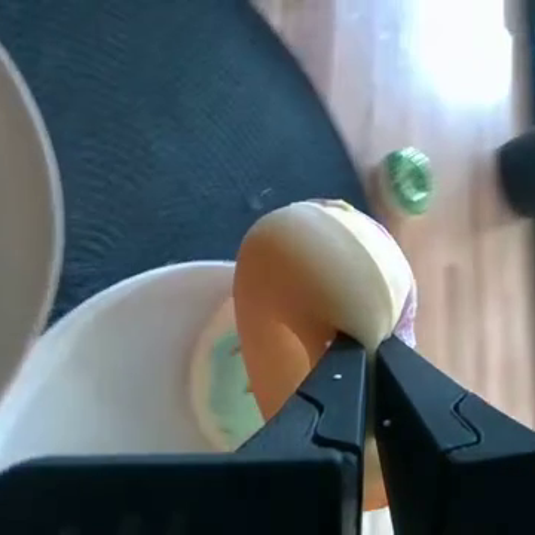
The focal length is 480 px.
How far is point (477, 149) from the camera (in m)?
0.46
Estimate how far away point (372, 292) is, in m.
0.10
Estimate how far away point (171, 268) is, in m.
0.20
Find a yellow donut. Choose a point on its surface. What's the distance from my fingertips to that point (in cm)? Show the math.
Where the fingertips would meet: at (373, 352), depth ≈ 10.9 cm
Yellow donut: at (323, 283), depth ≈ 10.5 cm
Forward = object depth − fingertip depth = 10.5 − 10.9 = -0.4 cm
Right of the fingertips ≈ -1.1 cm
Down from the fingertips ≈ -1.6 cm
Total distance = √(forward² + right² + down²) = √((-0.4)² + (-1.1)² + (-1.6)²) = 2.0 cm
